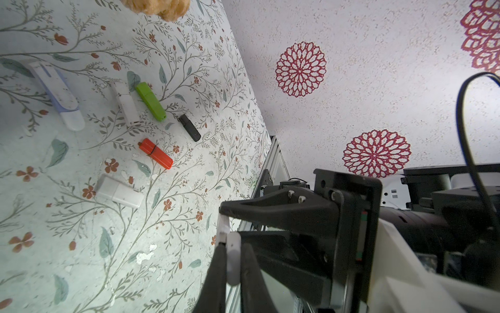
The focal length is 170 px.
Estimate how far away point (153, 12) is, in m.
0.207
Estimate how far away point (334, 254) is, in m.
0.118
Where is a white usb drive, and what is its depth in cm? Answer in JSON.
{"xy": [122, 94], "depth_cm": 24.5}
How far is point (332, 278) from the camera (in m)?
0.118
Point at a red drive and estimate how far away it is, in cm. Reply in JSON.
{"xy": [148, 147], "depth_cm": 26.3}
